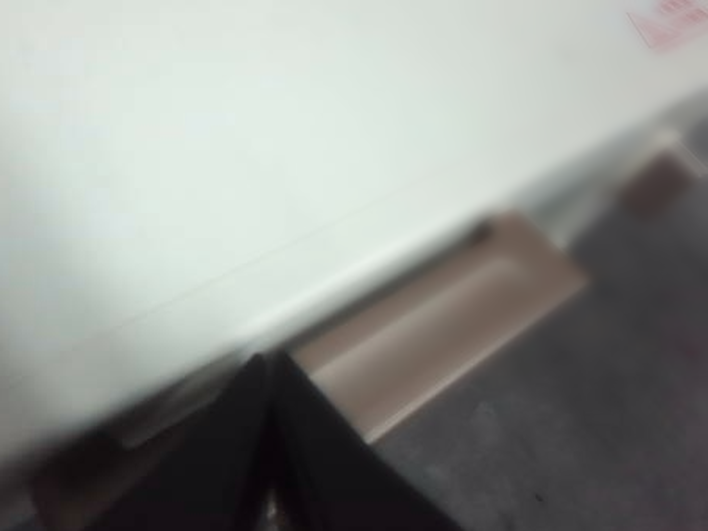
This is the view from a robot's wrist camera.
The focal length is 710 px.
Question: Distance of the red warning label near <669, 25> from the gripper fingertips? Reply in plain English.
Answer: 19.6 centimetres, roughly.

